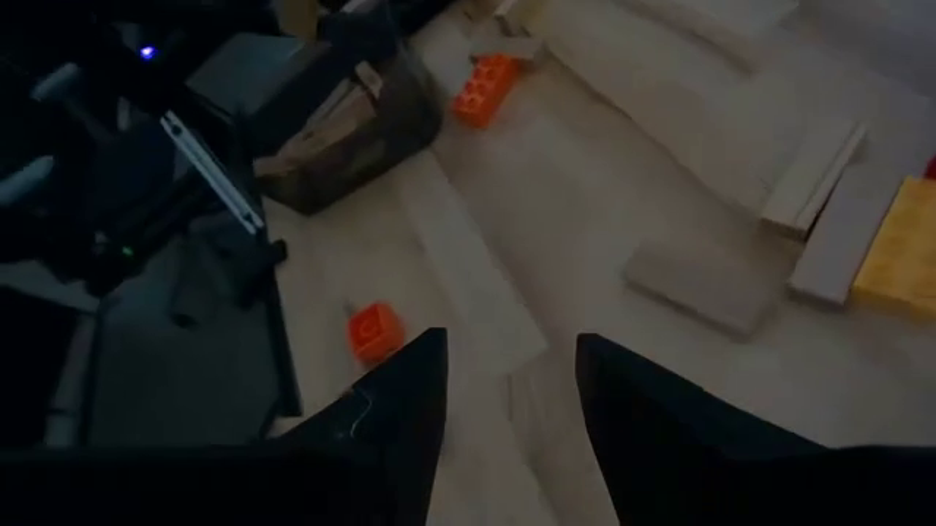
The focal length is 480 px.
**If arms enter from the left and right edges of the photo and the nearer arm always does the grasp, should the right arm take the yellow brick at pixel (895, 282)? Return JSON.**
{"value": "yes"}

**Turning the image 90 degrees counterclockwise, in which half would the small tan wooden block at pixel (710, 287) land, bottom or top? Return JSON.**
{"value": "top"}

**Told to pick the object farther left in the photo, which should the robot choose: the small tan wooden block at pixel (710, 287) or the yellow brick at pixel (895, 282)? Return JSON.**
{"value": "the small tan wooden block"}

